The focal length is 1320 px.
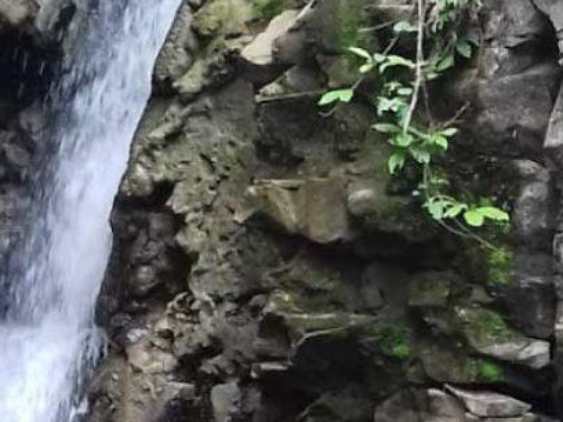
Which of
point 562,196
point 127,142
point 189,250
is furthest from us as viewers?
point 127,142

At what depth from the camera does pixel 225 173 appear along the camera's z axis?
908 centimetres

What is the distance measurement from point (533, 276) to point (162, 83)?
3.35m

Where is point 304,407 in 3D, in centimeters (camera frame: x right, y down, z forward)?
(14, 124, 831)

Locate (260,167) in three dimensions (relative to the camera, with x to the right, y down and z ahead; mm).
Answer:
(-143, -286, 8788)

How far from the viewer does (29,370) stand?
34.5ft

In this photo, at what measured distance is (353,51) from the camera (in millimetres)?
8019

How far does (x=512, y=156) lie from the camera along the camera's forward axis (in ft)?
25.4

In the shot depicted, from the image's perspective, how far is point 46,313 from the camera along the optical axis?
437 inches

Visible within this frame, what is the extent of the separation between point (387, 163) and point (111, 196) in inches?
143

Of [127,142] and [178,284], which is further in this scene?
[127,142]

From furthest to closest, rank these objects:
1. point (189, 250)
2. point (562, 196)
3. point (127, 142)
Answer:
point (127, 142) → point (189, 250) → point (562, 196)

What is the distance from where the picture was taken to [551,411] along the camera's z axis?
7692mm

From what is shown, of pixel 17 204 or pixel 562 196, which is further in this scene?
pixel 17 204

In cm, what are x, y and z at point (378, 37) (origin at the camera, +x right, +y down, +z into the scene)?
(59, -105, 818)

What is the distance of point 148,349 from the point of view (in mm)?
9069

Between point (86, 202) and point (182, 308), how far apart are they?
2502 mm

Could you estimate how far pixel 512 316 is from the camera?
25.2 feet

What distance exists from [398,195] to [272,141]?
110 centimetres

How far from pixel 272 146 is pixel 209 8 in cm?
145

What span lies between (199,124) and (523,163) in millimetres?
2551

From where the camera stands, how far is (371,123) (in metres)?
8.18

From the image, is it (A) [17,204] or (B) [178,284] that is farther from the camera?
(A) [17,204]
